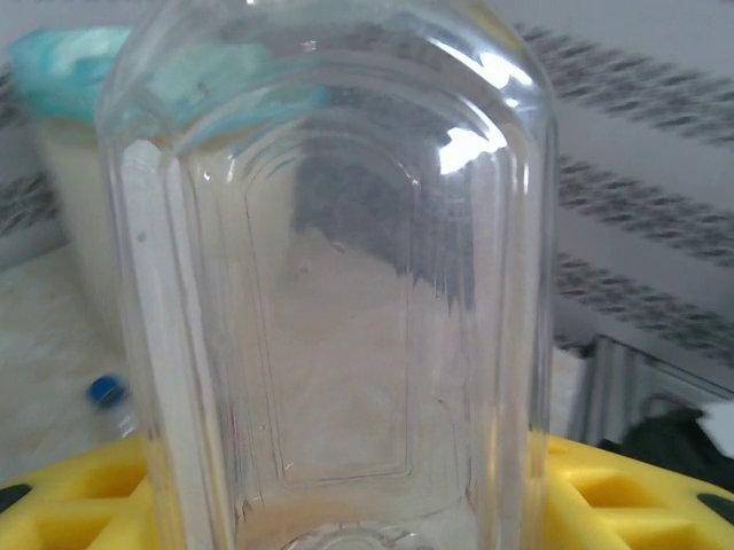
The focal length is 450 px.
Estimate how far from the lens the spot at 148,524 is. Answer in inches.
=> Around 2.3in
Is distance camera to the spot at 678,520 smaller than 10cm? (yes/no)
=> Yes
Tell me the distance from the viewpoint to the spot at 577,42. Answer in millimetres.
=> Around 540mm
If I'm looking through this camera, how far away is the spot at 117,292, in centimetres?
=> Around 44.7cm
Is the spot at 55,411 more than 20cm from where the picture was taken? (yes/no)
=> Yes
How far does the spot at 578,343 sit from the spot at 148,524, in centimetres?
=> Around 76.4cm
